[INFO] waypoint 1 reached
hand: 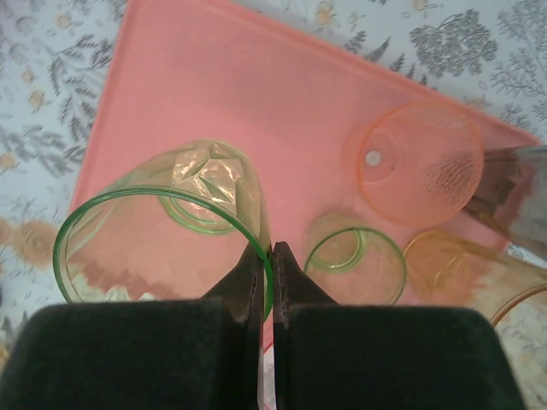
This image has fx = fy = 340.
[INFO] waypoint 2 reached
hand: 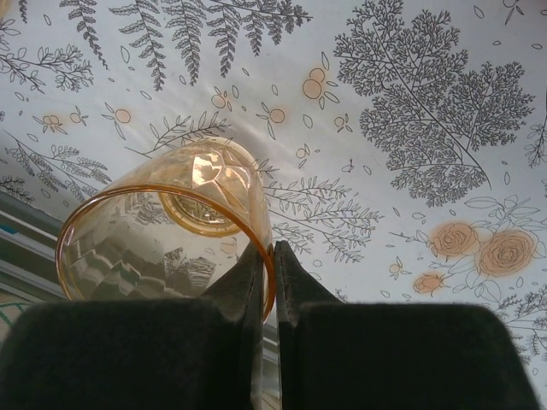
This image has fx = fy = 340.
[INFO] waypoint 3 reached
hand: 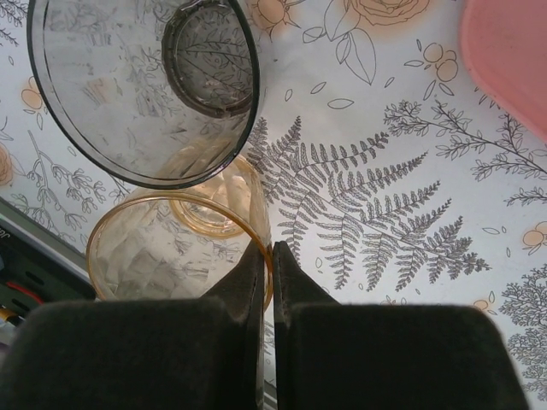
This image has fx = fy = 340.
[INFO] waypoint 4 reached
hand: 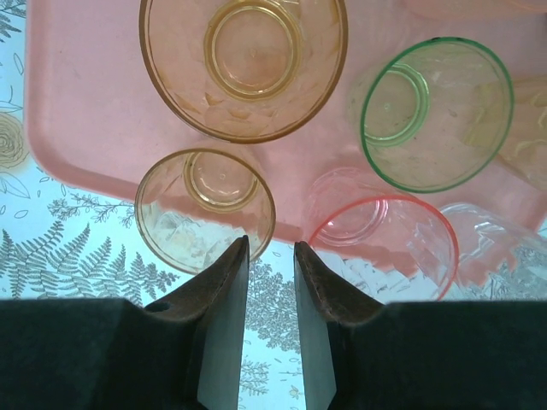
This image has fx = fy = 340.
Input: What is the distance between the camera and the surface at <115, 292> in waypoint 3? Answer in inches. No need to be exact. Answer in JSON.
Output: {"answer_in": 6}
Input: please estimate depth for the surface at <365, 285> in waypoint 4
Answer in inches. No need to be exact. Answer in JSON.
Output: {"answer_in": 11}
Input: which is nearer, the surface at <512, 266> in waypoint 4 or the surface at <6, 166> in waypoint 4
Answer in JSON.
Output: {"answer": "surface at <6, 166> in waypoint 4"}
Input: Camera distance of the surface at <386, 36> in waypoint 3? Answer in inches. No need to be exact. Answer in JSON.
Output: {"answer_in": 6}
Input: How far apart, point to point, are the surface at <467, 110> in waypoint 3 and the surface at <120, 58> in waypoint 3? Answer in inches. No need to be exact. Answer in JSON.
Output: {"answer_in": 7}
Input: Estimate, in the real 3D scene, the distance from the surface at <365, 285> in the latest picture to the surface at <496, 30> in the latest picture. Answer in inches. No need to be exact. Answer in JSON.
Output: {"answer_in": 8}
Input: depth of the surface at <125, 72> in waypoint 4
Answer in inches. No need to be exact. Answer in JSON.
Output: {"answer_in": 9}
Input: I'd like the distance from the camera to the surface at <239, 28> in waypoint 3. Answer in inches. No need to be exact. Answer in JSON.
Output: {"answer_in": 6}
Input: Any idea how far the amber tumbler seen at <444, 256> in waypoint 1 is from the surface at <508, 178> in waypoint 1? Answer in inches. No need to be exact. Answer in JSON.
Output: {"answer_in": 3}
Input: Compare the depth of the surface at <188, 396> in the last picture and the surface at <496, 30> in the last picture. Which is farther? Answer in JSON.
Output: {"answer": "surface at <496, 30> in the last picture"}
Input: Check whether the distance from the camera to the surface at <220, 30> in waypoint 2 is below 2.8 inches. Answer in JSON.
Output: {"answer": false}
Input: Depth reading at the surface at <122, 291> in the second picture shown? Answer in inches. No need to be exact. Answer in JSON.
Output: {"answer_in": 6}
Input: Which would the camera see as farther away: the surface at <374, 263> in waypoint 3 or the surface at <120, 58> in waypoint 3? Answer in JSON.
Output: {"answer": "surface at <374, 263> in waypoint 3"}
